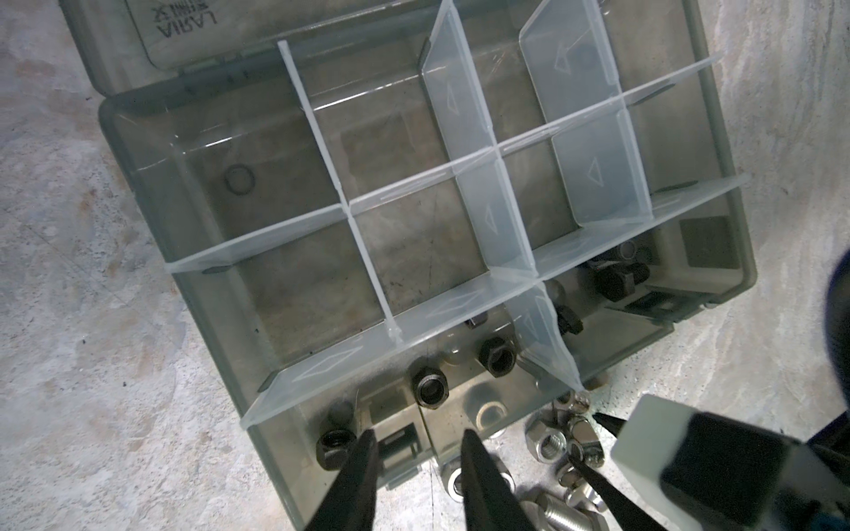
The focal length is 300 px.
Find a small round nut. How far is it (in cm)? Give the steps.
Location: (544, 437)
Edge pixels: (526, 433), (563, 453)
Size in the image = √((563 - 526)² + (453 - 433)²) = 42 px
True size ≈ 2.8 cm
Depth = focal length × true size / size in the image = 300 × 2.8 / 42 = 20.0 cm
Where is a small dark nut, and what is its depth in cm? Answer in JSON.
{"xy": [334, 445], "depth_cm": 17.0}
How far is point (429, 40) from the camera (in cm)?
15.4
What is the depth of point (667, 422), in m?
0.106
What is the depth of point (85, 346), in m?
0.158
